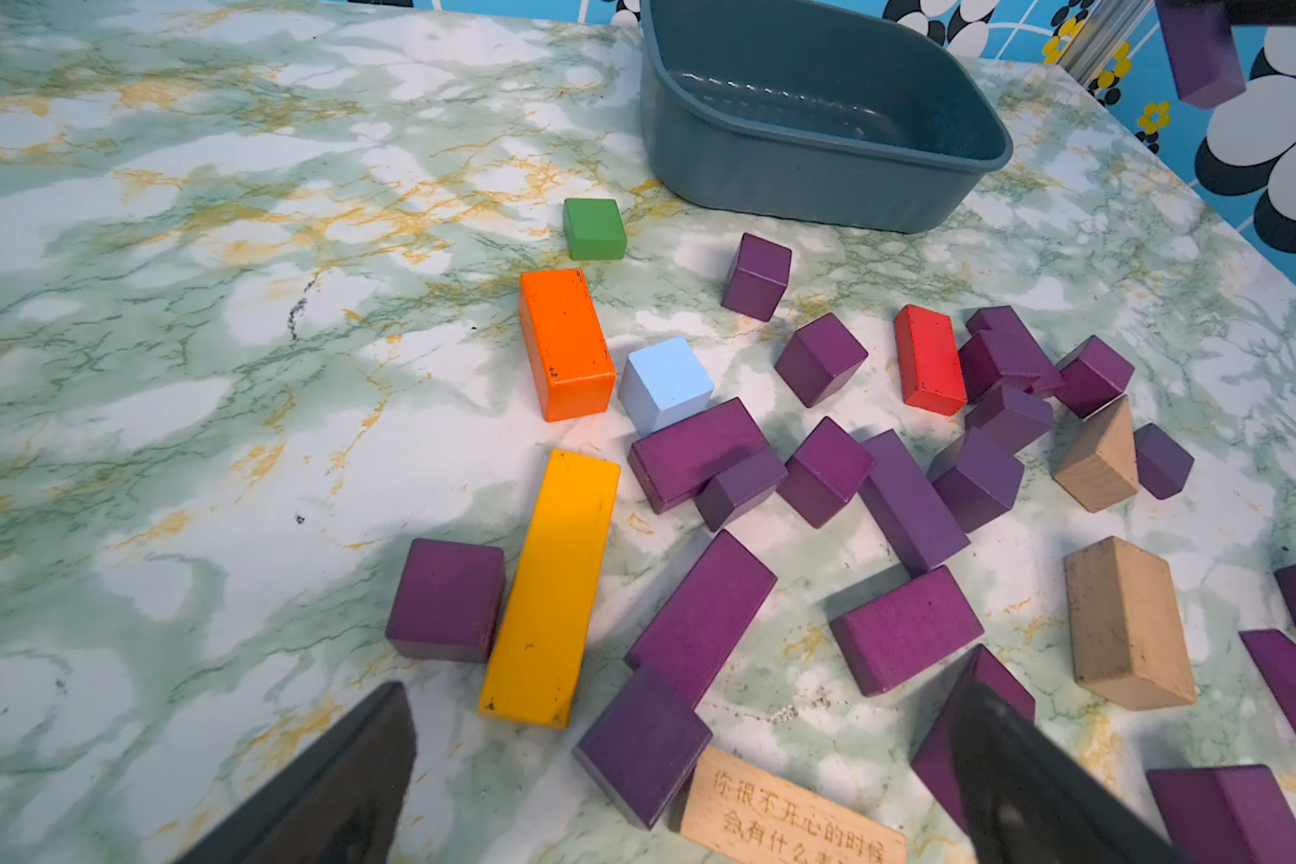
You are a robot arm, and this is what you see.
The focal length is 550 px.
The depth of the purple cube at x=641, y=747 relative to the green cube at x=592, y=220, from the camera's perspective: closer.
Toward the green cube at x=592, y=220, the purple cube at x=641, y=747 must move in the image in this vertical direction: up.
